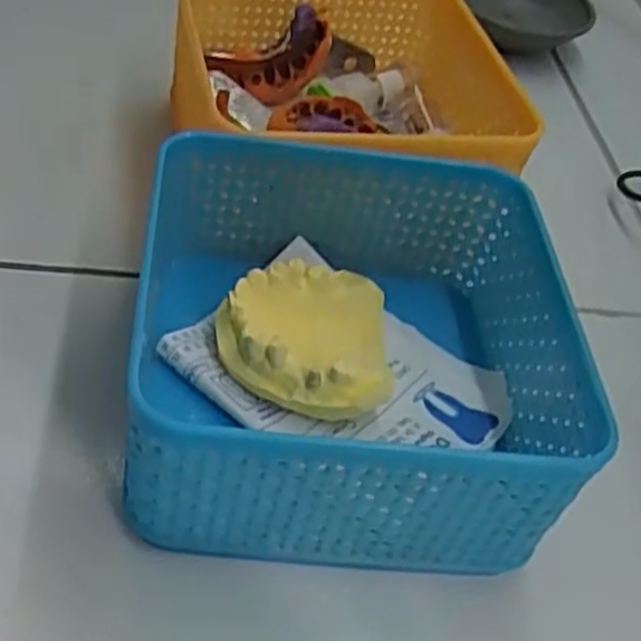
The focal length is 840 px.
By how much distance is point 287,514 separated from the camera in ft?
0.783

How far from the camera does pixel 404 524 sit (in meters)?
0.242

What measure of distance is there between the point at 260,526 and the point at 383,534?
0.036m

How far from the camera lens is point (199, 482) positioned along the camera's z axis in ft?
0.736

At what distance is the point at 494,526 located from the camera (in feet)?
0.803

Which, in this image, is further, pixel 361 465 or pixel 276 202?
pixel 276 202

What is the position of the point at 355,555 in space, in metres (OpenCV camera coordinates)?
(0.010, 0.071, 0.253)

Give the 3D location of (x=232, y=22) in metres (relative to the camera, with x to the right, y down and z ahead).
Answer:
(-0.043, -0.141, 0.403)

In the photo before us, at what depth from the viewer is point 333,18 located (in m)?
0.419

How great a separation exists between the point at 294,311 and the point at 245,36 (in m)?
0.175

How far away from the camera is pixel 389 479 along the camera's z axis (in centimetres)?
22.7

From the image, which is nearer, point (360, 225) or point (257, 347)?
point (257, 347)

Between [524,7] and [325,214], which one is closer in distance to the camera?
[325,214]

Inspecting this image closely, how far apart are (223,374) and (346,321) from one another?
52mm

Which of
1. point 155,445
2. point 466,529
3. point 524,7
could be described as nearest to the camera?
point 155,445

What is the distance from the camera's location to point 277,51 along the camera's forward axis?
0.403 metres

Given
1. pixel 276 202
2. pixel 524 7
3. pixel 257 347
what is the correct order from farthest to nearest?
pixel 524 7
pixel 276 202
pixel 257 347

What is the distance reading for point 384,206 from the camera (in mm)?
321

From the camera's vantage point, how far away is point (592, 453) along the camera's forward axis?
226mm

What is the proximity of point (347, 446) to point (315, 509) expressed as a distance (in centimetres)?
3.1

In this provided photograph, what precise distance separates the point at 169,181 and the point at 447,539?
6.14 inches

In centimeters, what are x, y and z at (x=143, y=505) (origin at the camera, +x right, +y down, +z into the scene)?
(-5.2, 5.4, 23.8)
